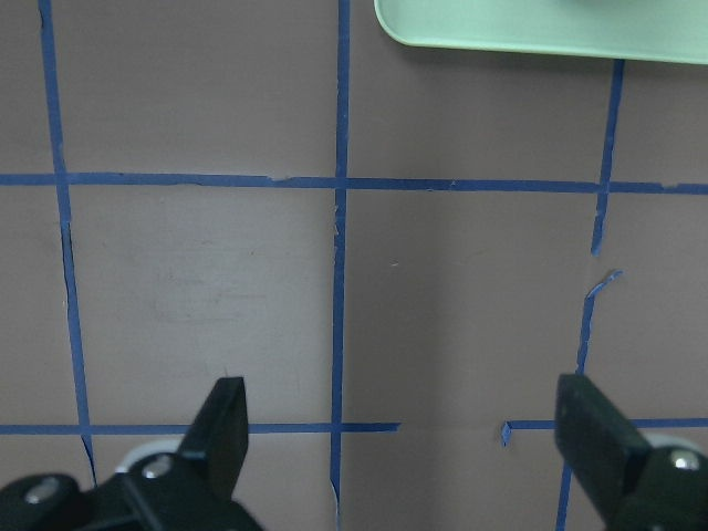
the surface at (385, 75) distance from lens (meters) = 0.43
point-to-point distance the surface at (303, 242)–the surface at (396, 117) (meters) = 0.13
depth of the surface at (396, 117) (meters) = 0.44
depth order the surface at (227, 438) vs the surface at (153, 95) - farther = surface at (153, 95)
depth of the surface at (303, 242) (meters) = 0.46
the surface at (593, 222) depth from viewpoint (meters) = 0.47
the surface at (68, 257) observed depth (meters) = 0.45
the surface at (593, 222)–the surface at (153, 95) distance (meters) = 0.40
